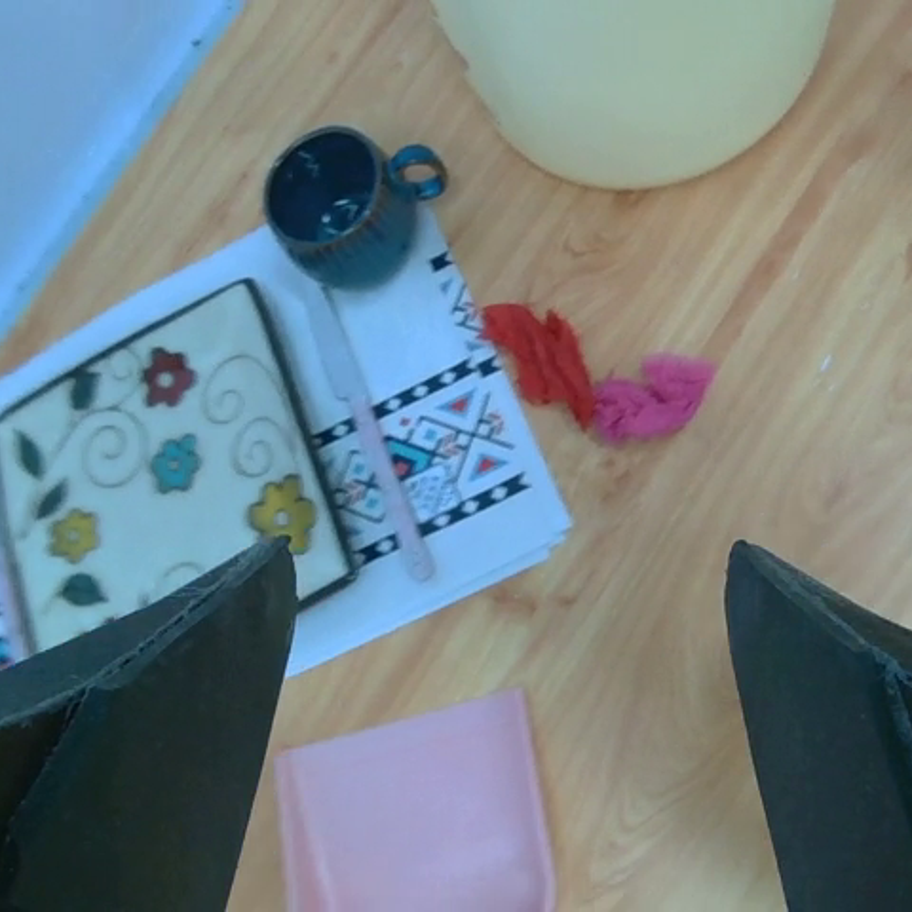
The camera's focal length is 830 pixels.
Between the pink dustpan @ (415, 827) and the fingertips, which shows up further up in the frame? The fingertips
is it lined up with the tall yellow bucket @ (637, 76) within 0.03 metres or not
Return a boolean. False
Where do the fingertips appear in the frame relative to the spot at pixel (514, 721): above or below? Above
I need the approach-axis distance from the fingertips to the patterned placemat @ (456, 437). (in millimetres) 229 millimetres
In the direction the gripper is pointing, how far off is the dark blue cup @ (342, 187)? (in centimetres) 35.9 centimetres
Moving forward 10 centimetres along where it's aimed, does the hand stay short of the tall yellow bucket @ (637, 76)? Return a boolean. True
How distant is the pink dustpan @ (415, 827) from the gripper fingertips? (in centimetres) 33.4 centimetres
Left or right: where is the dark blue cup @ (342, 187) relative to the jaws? Left
